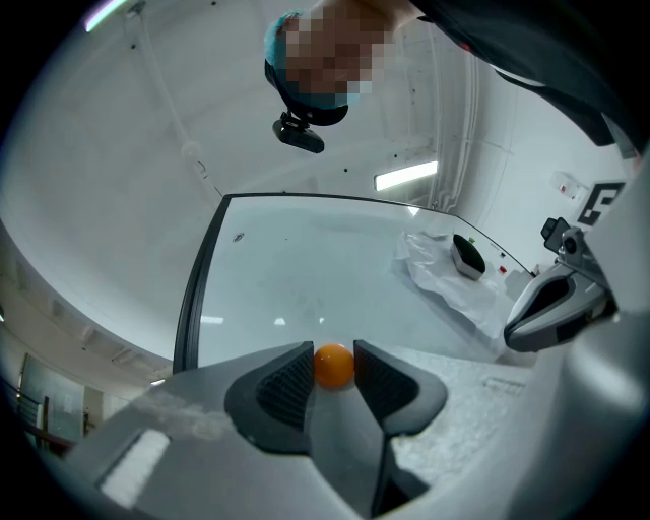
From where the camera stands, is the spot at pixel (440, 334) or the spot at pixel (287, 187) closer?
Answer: spot at pixel (440, 334)
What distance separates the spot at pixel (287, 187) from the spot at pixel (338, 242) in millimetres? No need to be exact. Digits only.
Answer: 2337
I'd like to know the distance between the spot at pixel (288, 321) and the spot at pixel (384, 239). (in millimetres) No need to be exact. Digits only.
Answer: 226
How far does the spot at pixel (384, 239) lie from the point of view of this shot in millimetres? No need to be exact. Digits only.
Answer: 275
